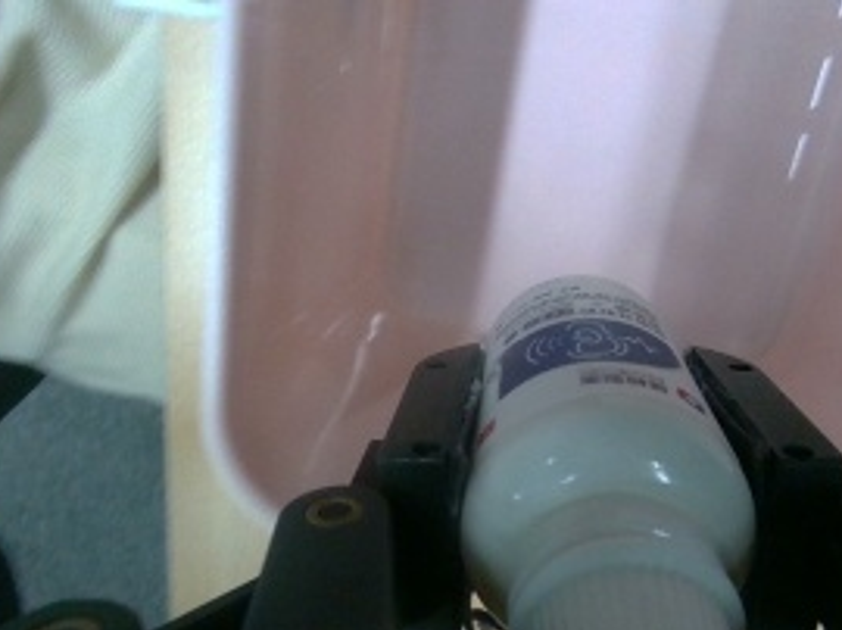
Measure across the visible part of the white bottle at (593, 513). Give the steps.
Actual size ≈ 3.1 cm
Edge pixels: (465, 515), (749, 511)
Apparent size = √((749 - 465)² + (515 - 511)²) = 284 px
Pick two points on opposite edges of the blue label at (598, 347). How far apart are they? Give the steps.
Actual size ≈ 2.1 cm
Edge pixels: (504, 363), (658, 338)
Apparent size = √((658 - 504)² + (363 - 338)²) = 156 px
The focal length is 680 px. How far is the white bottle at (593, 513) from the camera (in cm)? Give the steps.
Distance = focal length × actual size / apparent size = 680 × 3.1 / 284 = 7.4 cm
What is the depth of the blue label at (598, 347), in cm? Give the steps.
Distance = focal length × actual size / apparent size = 680 × 2.1 / 156 = 9.2 cm
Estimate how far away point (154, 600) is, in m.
1.04
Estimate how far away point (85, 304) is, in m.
0.28
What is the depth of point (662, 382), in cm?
8.1
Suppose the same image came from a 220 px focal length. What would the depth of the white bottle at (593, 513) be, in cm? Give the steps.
Distance = focal length × actual size / apparent size = 220 × 3.1 / 284 = 2.4 cm
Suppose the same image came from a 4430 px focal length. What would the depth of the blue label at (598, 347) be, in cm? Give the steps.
Distance = focal length × actual size / apparent size = 4430 × 2.1 / 156 = 59.6 cm
